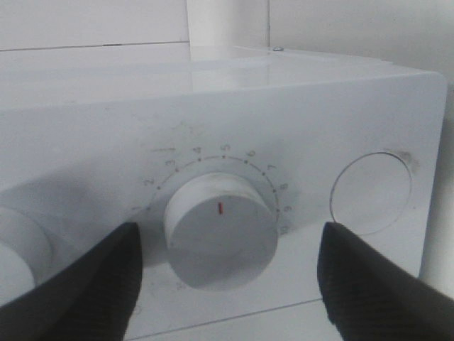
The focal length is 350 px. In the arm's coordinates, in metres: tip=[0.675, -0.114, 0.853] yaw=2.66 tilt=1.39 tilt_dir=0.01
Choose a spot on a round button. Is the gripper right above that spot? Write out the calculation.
Round button: at (372, 191)
Where the gripper would land: (232, 248)
Error right in the image ~ -0.014 m (measured in the arm's xy plane; from this camera angle, the point appears right of the landing spot)
Error up in the image ~ -0.002 m
Image right, in the arm's axes = (cos(yaw), sin(yaw)) = (cos(2.66), sin(2.66)) = (-0.886, 0.463)
Image up, in the arm's axes = (-sin(yaw), cos(yaw)) = (-0.463, -0.886)
Move = error right * image right + error up * image up = -0.014 * (-0.886, 0.463) + (-0.002) * (-0.463, -0.886) = (0.013, -0.005) m
New position = tip + move = (0.675, -0.114) + (0.013, -0.005) = (0.688, -0.119) m
Length of the move = sqrt(0.013**2 + (-0.005)**2) = 0.014 m
Lined up (within 0.02 m)? 0.014 < 0.02, so yes
